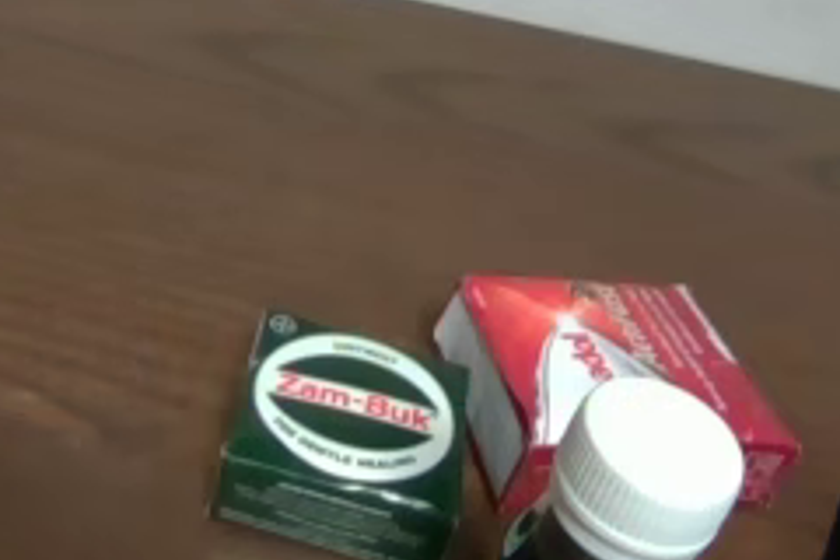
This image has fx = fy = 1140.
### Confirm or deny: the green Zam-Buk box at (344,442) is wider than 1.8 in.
Yes

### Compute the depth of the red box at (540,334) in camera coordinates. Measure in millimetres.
335 mm

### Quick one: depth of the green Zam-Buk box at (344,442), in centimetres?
29.7 cm

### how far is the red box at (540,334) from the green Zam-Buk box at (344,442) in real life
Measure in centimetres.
7.5 cm

